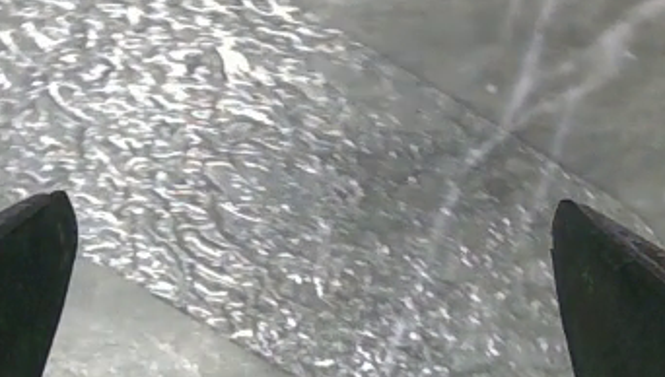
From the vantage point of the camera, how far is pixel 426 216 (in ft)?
1.019

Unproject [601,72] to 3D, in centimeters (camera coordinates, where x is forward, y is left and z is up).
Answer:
(30.2, -9.9, 4.2)

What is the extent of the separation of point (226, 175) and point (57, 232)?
0.539 ft

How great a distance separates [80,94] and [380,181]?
0.372 ft

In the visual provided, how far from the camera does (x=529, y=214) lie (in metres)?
0.311

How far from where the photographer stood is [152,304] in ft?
1.037

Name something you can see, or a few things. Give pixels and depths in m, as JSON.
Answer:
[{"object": "tray", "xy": [244, 131], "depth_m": 0.306}]

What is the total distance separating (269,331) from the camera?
1.041ft

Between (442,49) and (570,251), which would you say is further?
(442,49)

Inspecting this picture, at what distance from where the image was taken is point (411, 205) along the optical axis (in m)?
0.310

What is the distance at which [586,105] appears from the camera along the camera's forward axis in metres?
0.304

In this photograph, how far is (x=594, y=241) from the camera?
0.126 meters

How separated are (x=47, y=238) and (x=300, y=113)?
17.2cm

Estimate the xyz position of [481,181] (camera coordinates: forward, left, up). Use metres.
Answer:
(0.309, -0.055, 0.003)

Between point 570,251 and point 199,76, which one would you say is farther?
point 199,76

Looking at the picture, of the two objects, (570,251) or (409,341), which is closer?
(570,251)

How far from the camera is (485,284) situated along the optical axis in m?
0.314

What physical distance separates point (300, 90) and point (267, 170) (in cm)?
3.2
